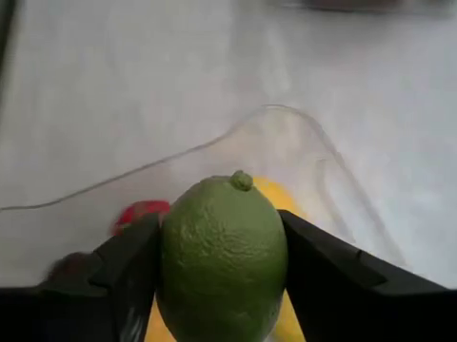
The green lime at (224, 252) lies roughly 3cm from the fingertips.
